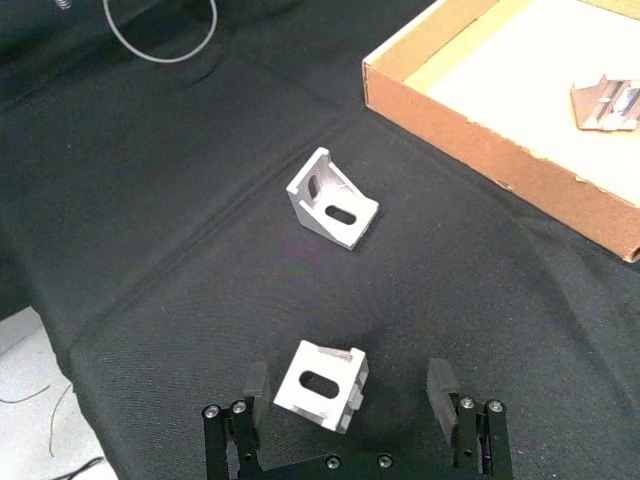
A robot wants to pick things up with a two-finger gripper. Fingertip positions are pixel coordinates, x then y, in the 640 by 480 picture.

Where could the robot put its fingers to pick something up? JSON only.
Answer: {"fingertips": [[311, 476], [345, 313]]}

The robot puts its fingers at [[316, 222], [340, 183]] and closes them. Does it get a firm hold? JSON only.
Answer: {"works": false, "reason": "too_narrow"}

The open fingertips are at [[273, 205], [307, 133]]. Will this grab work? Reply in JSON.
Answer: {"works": false, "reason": "misses"}

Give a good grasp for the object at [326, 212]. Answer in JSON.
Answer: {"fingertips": [[292, 250], [357, 159]]}

